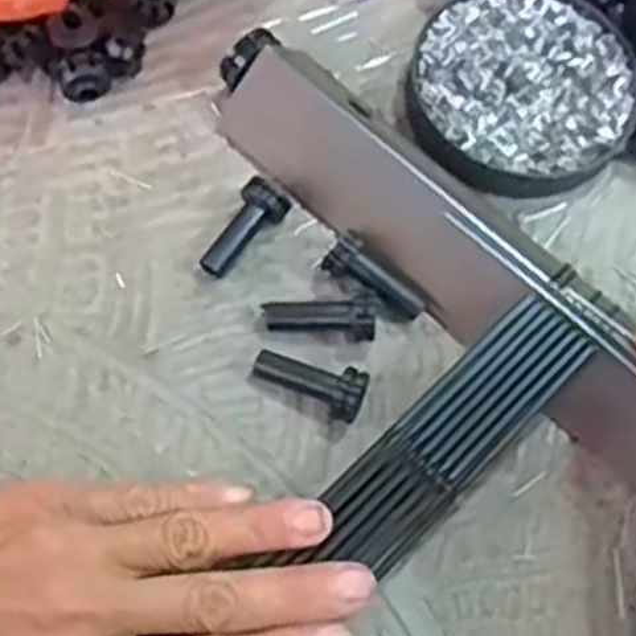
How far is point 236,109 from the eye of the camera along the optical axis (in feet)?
1.266

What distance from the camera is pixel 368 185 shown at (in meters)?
0.368

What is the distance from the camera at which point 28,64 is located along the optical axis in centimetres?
38.0

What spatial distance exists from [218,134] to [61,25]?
69 millimetres

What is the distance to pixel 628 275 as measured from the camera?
0.384 meters

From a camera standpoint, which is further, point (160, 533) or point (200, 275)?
point (200, 275)

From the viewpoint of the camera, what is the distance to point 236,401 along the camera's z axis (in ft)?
1.137

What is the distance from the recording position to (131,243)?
1.209 feet

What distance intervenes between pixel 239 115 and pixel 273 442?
12.5 centimetres

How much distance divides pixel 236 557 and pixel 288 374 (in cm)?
6.6

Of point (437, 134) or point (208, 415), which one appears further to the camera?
point (437, 134)

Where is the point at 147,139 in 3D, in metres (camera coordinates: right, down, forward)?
(-0.064, -0.067, 0.386)

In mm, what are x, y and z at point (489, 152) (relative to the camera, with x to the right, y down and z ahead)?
(62, -60, 386)

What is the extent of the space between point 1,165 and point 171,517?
0.153 meters

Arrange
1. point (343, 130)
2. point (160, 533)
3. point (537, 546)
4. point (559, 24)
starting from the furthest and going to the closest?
point (559, 24), point (343, 130), point (537, 546), point (160, 533)

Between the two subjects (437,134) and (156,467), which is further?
(437,134)

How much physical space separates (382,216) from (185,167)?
77 millimetres

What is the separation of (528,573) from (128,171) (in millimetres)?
200

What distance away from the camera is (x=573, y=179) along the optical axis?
15.36 inches

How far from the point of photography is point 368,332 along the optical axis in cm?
35.7

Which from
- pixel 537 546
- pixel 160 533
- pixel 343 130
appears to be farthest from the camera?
pixel 343 130

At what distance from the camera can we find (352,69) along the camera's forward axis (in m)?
0.409

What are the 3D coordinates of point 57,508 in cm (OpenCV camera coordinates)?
(-7.7, 5.6, 29.7)
